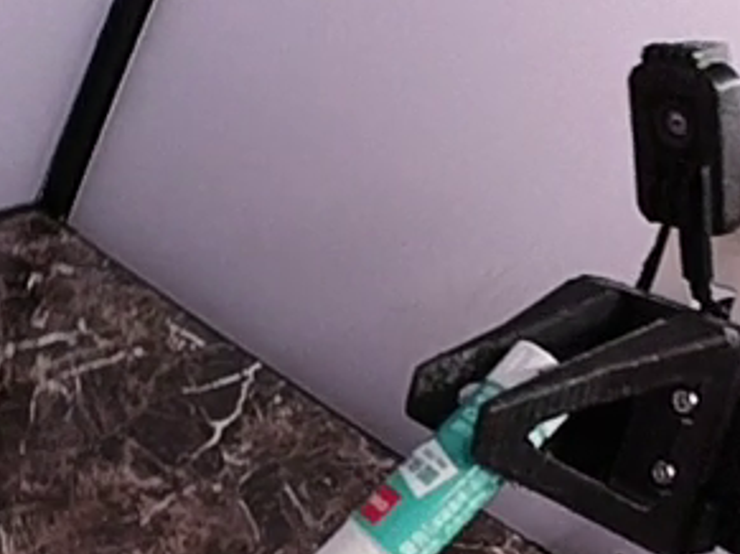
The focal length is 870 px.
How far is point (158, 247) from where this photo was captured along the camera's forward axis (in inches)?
37.23

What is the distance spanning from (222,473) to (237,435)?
55 mm

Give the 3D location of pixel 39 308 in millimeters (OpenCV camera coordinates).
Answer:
(-291, 28, 732)

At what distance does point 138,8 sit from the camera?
0.87m

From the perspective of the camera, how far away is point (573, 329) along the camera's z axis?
25.3 centimetres

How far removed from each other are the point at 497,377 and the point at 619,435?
4.6 cm

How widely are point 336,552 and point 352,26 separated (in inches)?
26.57

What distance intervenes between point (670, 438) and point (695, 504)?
0.02 meters

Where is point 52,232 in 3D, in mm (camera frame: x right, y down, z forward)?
(-327, -46, 859)

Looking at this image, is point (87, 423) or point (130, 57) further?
point (130, 57)

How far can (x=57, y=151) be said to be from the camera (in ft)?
3.03

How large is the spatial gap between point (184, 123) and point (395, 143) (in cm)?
23.5

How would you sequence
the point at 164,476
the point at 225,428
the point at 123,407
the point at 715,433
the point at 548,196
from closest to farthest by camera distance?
the point at 715,433 → the point at 164,476 → the point at 123,407 → the point at 225,428 → the point at 548,196

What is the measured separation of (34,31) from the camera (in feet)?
2.53

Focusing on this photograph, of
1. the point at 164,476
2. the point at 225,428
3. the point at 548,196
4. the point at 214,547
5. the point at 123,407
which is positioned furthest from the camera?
the point at 548,196

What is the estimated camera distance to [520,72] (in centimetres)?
77.1

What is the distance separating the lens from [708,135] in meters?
0.23

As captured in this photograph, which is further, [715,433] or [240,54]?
[240,54]

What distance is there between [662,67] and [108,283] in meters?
0.69

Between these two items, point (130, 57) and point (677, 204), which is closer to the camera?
point (677, 204)

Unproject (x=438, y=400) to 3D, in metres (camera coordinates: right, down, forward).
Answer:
(0.019, 0.033, 0.234)

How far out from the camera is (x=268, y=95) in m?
0.86

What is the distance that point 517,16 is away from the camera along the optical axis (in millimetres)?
759
